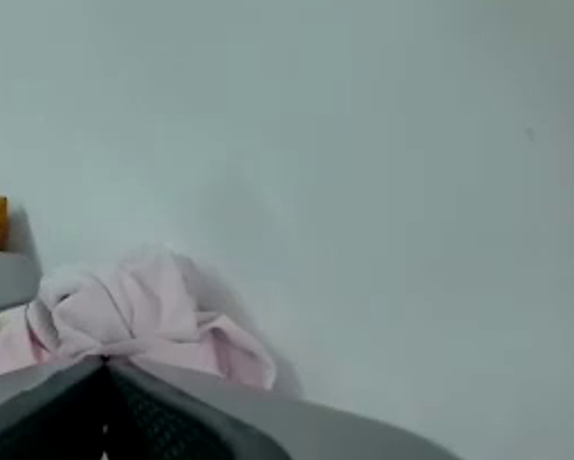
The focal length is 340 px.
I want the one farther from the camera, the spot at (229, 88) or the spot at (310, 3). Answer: the spot at (229, 88)
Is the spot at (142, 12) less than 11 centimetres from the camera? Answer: no
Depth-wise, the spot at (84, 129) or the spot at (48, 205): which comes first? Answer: the spot at (84, 129)
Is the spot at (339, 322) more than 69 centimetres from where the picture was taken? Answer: no
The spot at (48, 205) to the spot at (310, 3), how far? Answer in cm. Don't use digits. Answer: thirty-seven centimetres
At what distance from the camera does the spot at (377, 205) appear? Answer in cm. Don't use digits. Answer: twenty-four centimetres
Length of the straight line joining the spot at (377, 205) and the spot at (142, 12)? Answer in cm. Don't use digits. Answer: twenty-two centimetres
